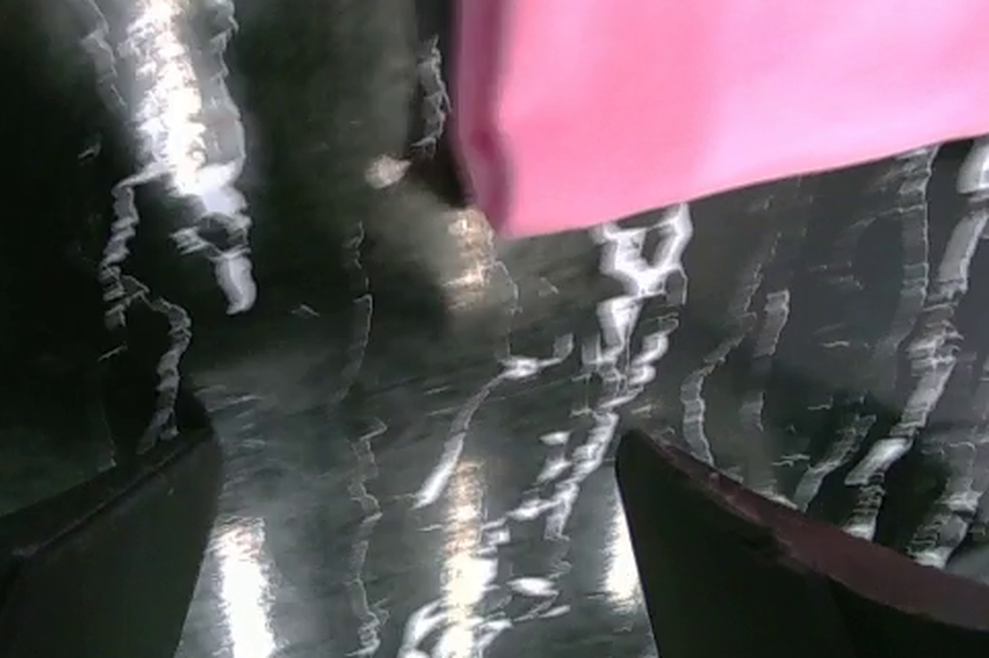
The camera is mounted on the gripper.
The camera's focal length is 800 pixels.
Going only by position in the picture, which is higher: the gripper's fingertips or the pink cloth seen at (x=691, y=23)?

The pink cloth seen at (x=691, y=23) is higher in the picture.

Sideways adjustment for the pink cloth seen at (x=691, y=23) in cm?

Looks like 4.9 cm right.

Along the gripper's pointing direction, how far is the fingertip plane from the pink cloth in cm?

5.0 cm along the approach axis.

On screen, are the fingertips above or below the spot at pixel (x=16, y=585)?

In the picture, the fingertips are above the spot at pixel (x=16, y=585).

